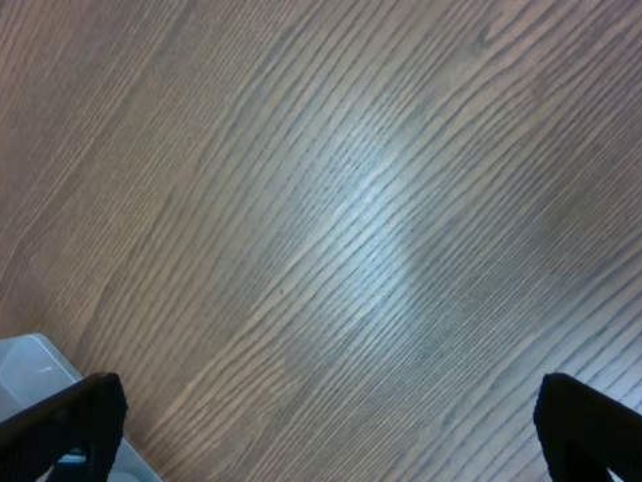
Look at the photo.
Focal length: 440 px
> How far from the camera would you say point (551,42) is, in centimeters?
28.3
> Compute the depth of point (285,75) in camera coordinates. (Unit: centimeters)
34.0
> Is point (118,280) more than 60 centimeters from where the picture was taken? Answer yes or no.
No
